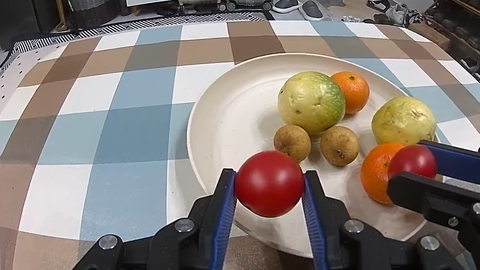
Judging by the image, how wide do you think the green-yellow round fruit @ (312, 102) is in millimeters?
47 mm.
Judging by the image, how wide do you think the red tomato @ (270, 181) is in millimeters?
29 mm.
Give an estimate of the distance between the green-yellow round fruit @ (312, 102) and the plate @ (235, 121). [millimeters]
68 mm.
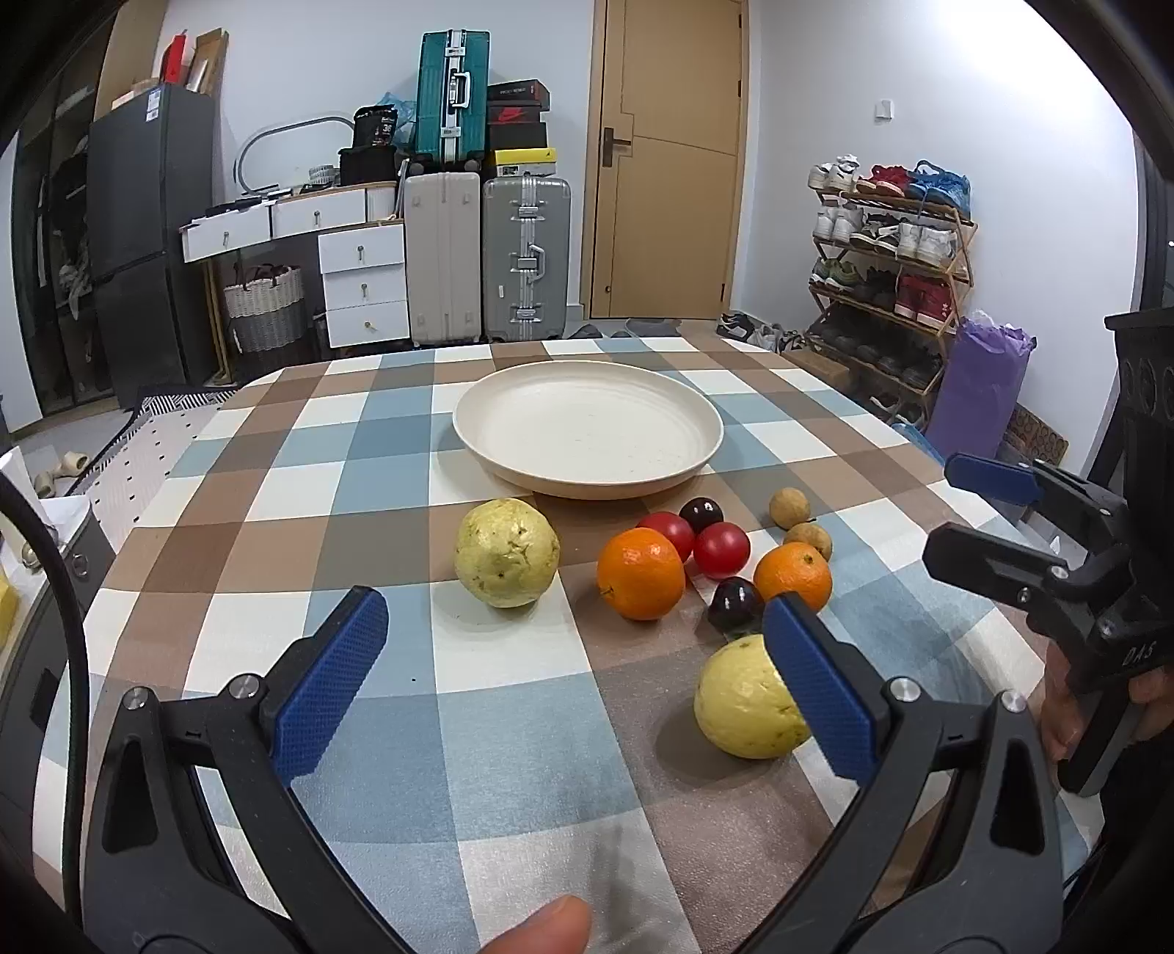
Judging by the image, how wide do you think the orange @ (642, 571) is in millimeters?
40 mm.
Give an estimate of the distance between the plate @ (560, 428) and the orange @ (642, 571). [millimeters]
185 mm.
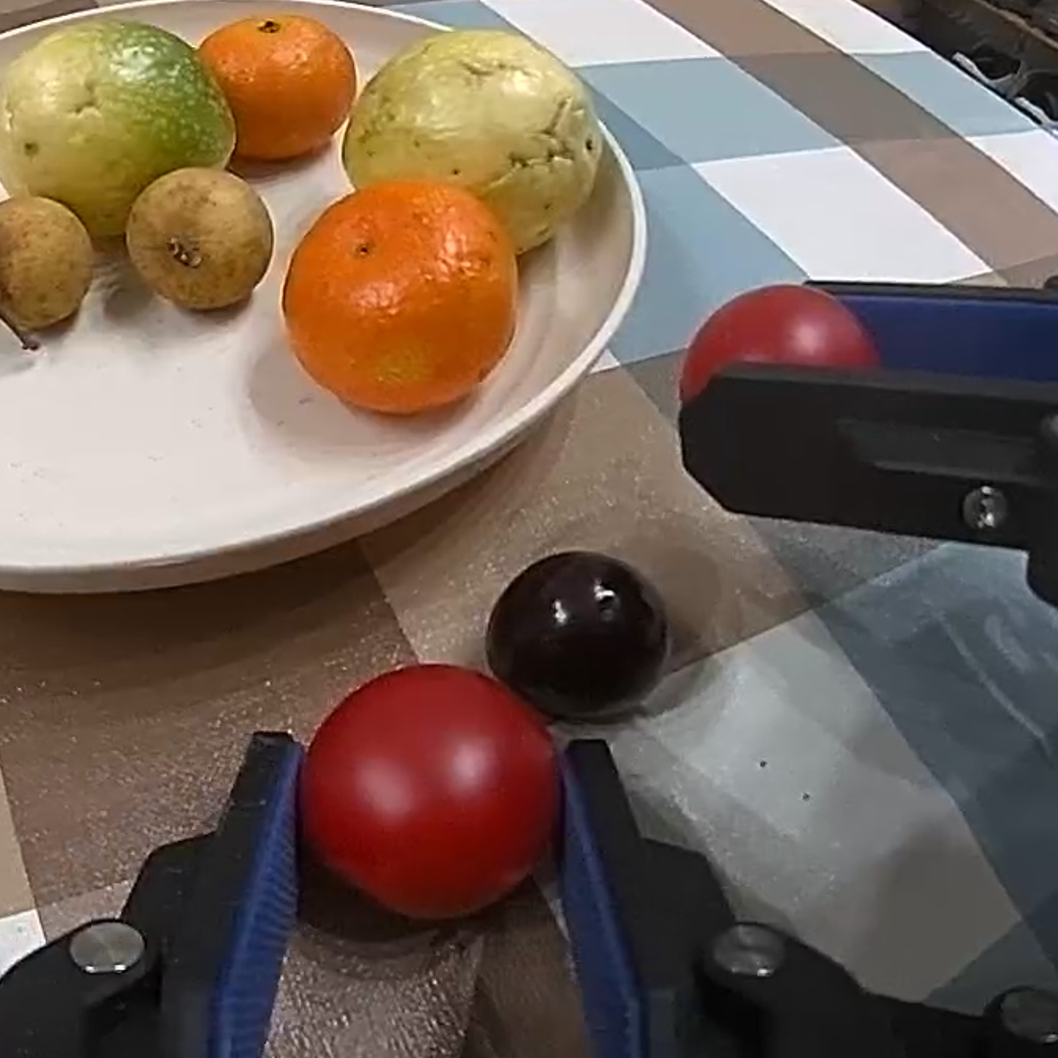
Give an estimate of the distance between the green-yellow round fruit @ (109, 104) and the red tomato @ (433, 773). [millimeters]
140 mm.
